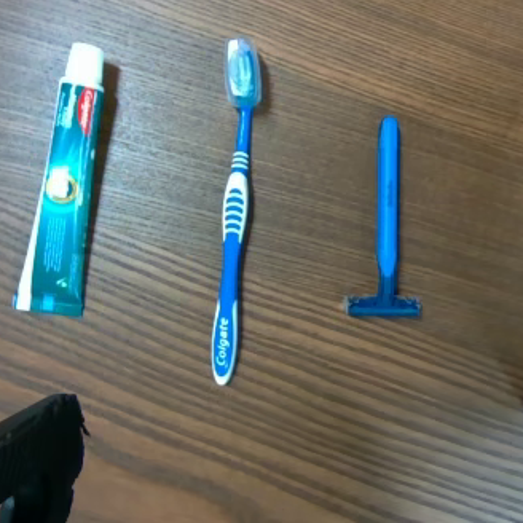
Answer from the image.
[request] If you cut the photo in half but wanted to keep the toothpaste tube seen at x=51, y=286, which half would you throw away, right or left?
[reply] Right
[request] To slide the toothpaste tube toward the centre of the photo, which side of it should I push, right or left?
[reply] Left
